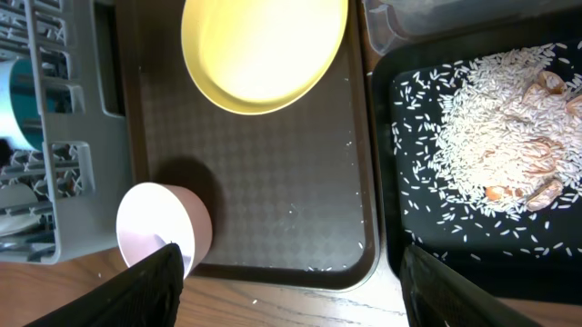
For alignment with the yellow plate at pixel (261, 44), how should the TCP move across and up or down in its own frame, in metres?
0.029 m left / 0.056 m up.
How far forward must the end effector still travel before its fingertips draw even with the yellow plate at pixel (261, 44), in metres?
Approx. 0.256 m.
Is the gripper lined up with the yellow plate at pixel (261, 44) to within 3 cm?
Nope.
